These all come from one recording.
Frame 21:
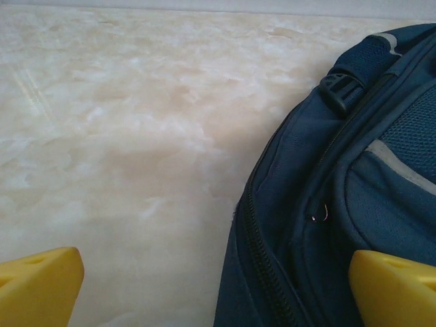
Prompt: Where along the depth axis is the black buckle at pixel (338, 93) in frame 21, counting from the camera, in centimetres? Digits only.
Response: 19.2

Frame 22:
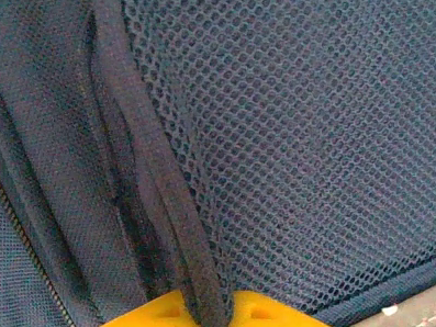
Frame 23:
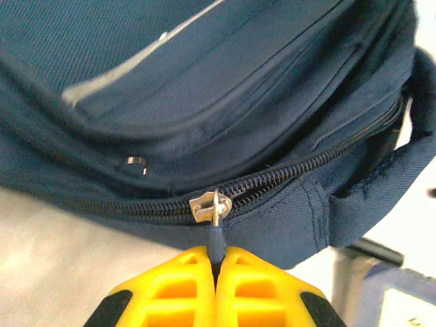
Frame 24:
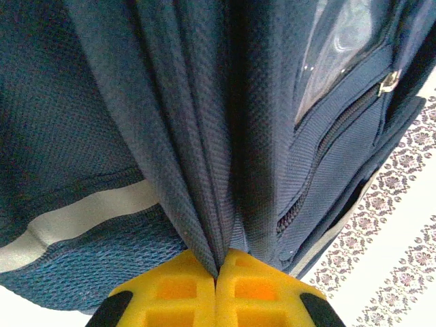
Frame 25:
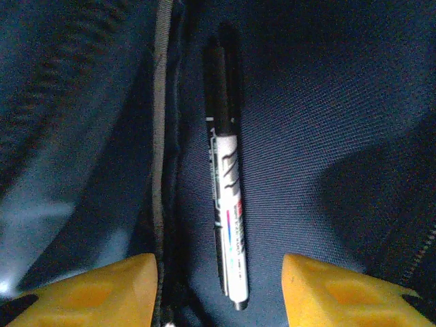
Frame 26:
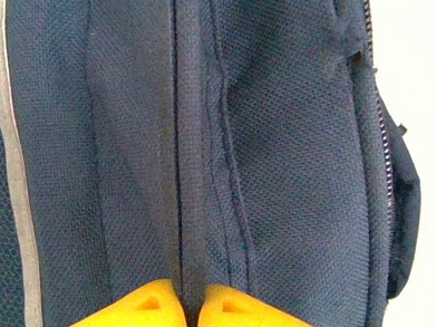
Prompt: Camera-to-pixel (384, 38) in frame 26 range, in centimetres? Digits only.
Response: 32.8

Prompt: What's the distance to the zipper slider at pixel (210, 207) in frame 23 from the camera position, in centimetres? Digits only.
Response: 8.2

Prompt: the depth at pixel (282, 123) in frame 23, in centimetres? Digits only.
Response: 12.1

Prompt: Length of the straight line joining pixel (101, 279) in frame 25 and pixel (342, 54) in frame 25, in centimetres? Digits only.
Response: 10.0

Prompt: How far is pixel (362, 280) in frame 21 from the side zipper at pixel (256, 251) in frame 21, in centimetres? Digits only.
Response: 3.7

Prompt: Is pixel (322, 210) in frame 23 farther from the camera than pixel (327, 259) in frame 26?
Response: no

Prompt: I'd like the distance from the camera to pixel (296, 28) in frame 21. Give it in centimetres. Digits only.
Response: 34.5

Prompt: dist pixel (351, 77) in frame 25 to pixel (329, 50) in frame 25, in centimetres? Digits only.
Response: 1.2

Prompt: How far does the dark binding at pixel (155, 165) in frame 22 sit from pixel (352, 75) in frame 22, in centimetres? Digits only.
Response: 5.0

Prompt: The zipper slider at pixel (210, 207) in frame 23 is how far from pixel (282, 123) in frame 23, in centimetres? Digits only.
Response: 6.0

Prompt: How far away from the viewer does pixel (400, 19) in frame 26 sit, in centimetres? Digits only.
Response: 33.3

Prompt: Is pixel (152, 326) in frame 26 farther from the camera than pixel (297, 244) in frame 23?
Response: no

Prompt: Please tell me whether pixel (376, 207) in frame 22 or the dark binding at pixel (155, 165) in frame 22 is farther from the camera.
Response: pixel (376, 207) in frame 22

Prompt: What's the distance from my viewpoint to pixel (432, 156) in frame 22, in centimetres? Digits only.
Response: 10.9

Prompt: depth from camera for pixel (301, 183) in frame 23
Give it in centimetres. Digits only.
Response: 10.2

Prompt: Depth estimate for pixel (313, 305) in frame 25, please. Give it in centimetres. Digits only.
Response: 6.6

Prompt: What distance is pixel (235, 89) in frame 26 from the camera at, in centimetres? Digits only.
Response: 13.2

